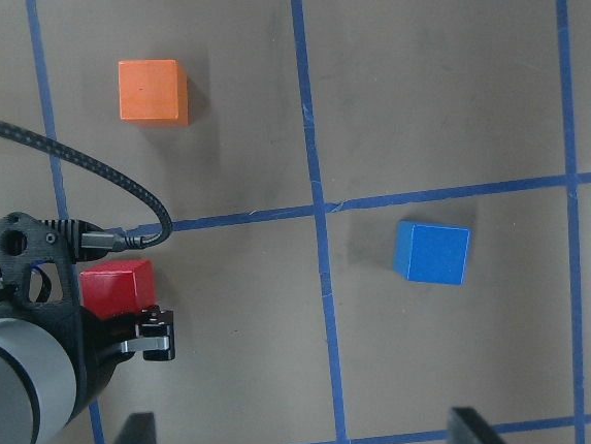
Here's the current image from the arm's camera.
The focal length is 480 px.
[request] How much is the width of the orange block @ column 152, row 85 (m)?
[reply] 0.057 m.
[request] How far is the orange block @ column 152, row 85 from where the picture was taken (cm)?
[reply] 39.7 cm.
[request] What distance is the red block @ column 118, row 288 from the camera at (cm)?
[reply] 39.8 cm.
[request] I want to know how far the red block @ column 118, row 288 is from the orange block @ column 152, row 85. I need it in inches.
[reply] 6.7 in.
